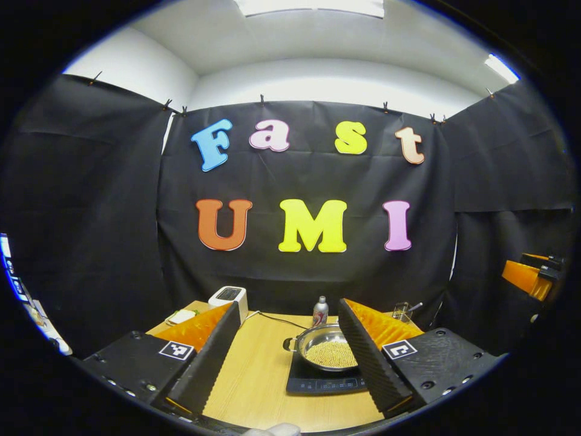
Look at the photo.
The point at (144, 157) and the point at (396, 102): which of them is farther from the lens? The point at (396, 102).
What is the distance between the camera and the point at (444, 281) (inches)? 33.8 inches.
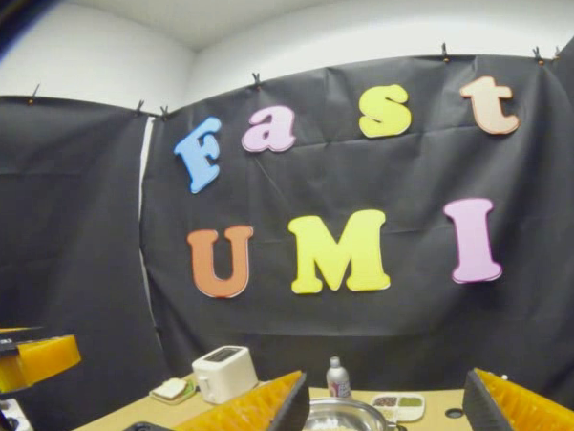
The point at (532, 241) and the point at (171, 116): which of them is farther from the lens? The point at (171, 116).
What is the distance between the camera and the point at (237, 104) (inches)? 29.1 inches.
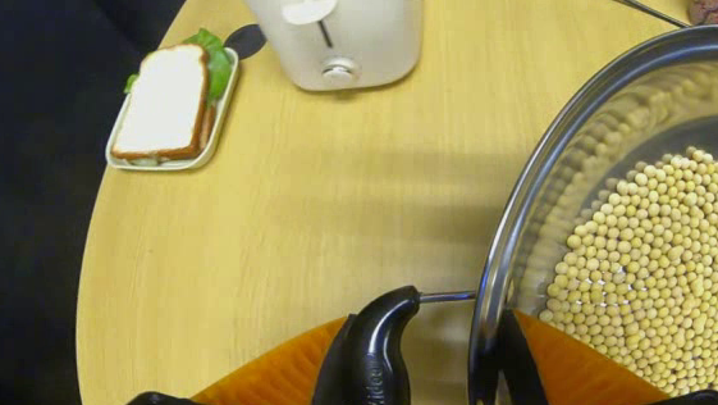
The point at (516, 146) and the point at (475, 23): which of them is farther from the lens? The point at (475, 23).
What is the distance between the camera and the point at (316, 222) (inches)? 12.1 inches.
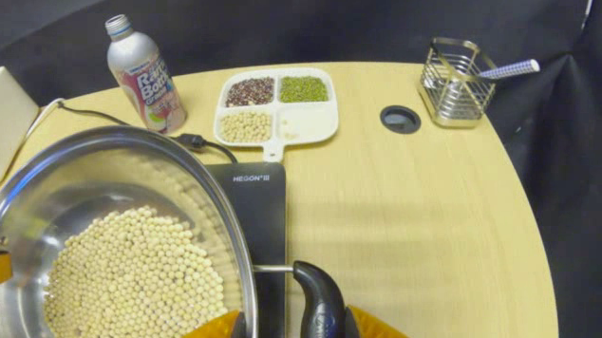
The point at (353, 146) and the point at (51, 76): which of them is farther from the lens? The point at (51, 76).
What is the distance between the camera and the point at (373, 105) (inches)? 9.1 inches.
